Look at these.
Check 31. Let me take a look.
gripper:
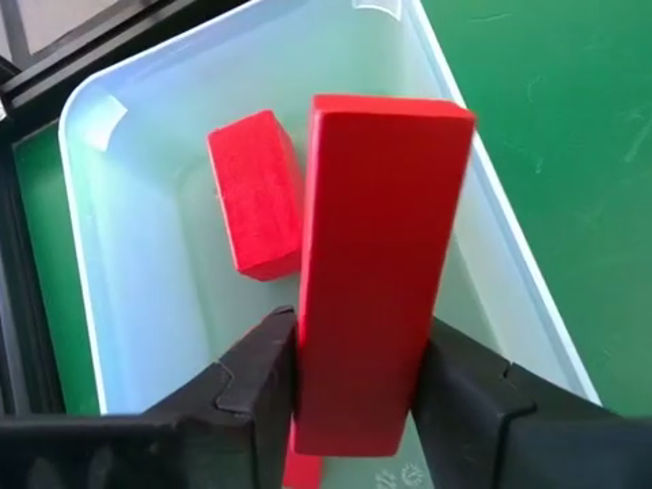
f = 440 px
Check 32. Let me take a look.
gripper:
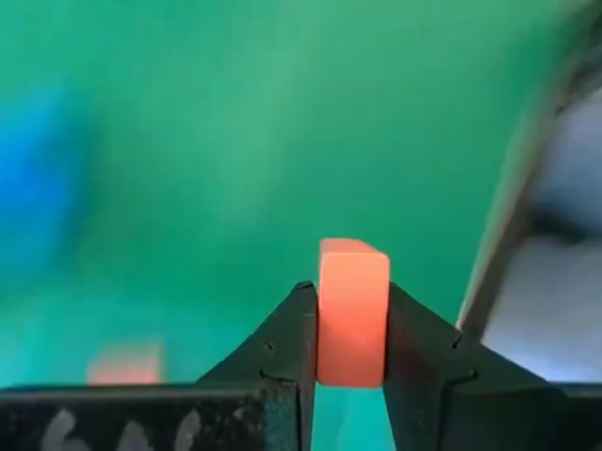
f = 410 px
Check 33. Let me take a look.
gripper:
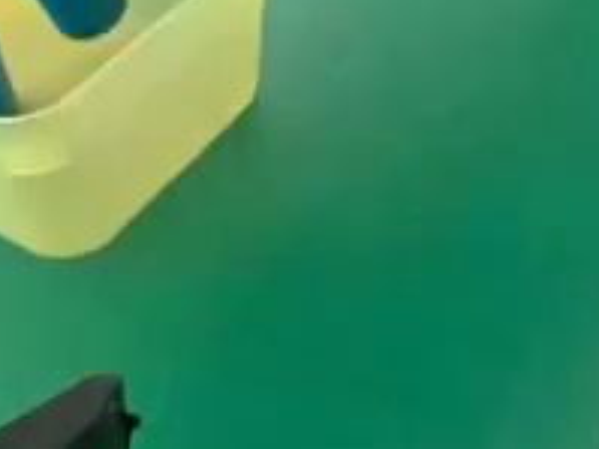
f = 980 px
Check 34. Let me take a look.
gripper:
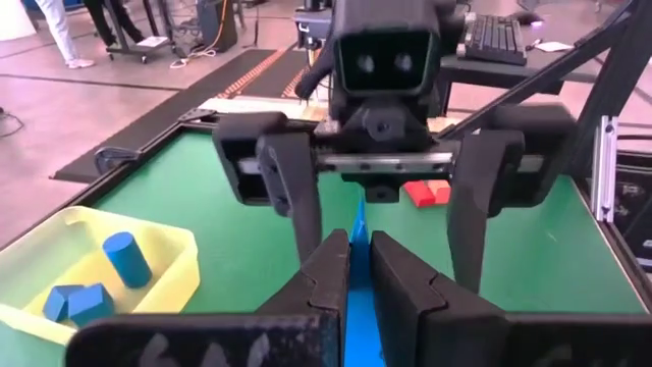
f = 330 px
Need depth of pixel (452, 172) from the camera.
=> 17.6 cm
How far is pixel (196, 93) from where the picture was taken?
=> 305.0 cm
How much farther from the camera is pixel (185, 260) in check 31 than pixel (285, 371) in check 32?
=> 14.0 cm
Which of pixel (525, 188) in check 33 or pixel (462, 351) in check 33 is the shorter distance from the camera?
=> Pixel (462, 351) in check 33
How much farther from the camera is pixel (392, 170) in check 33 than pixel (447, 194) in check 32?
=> 7.1 cm
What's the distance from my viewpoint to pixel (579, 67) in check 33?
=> 36.9 cm
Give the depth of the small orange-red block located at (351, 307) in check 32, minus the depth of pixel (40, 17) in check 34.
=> -461.7 cm
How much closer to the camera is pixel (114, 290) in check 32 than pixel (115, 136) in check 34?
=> 222.5 cm
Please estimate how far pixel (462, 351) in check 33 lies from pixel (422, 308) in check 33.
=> 1.9 cm
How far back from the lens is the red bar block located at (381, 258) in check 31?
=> 7.7 cm
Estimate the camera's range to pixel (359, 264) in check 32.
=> 8.7 cm
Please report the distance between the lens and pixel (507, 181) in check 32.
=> 27.8 cm
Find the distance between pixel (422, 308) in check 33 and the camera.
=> 29.5 cm
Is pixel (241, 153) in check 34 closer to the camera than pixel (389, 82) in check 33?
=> Yes
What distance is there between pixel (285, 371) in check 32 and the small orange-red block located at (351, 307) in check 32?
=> 2.8 cm
